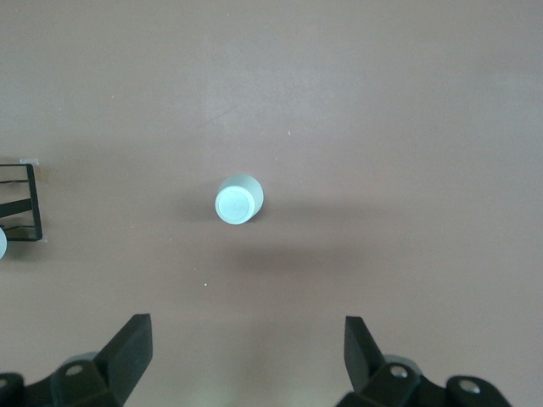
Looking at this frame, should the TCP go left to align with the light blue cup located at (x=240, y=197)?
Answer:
Yes
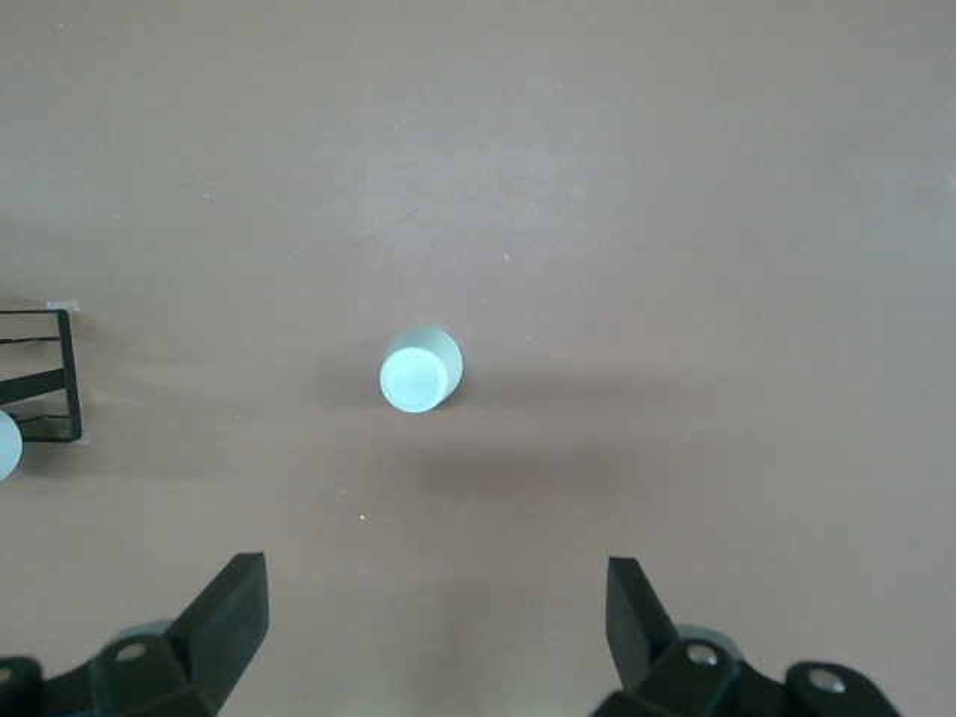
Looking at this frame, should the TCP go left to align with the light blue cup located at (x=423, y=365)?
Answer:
Yes
